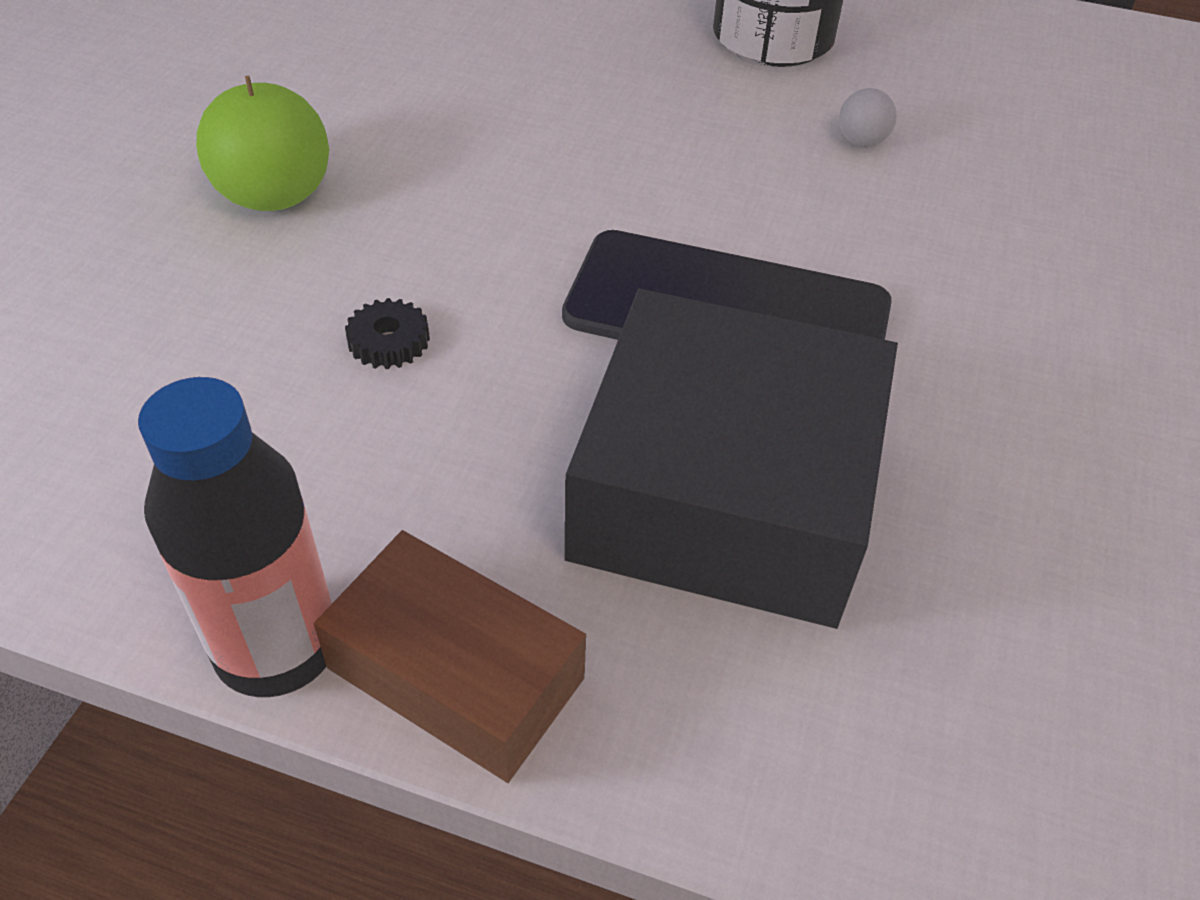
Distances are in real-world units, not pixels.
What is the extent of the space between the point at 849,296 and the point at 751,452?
169 millimetres

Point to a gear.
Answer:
(387, 345)

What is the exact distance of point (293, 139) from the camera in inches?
21.87

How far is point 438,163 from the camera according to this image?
627mm

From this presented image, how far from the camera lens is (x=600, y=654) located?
42.3cm

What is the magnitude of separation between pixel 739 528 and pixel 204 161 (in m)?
0.345

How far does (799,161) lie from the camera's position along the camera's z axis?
0.640 metres

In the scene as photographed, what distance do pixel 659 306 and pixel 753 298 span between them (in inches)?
3.75

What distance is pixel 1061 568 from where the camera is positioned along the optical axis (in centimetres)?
45.6

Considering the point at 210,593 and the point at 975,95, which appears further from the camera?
the point at 975,95

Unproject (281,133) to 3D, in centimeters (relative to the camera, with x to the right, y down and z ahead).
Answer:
(-16.0, -15.9, 55.2)

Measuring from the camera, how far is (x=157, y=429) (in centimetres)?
32.0

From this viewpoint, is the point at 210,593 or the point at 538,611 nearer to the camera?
the point at 210,593

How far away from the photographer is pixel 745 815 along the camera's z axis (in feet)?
1.258

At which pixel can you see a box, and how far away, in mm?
[732, 457], 415 mm

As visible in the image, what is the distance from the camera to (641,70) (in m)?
0.699

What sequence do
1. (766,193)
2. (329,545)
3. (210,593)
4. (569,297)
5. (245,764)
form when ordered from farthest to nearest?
1. (245,764)
2. (766,193)
3. (569,297)
4. (329,545)
5. (210,593)

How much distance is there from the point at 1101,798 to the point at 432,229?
0.411 metres

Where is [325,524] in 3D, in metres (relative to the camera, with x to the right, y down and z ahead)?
(-0.114, 0.031, 0.459)
